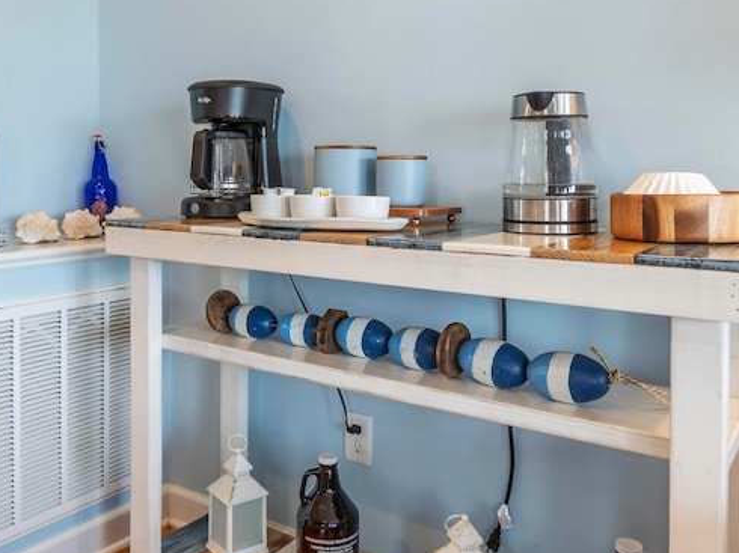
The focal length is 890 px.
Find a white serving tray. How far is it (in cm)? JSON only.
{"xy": [325, 222], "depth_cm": 156.7}
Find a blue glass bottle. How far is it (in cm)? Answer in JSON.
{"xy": [100, 183], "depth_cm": 239.2}
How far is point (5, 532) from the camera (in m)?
1.955
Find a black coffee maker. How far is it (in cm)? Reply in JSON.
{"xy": [231, 145], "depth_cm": 188.5}
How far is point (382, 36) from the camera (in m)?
1.862
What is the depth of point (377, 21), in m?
1.867
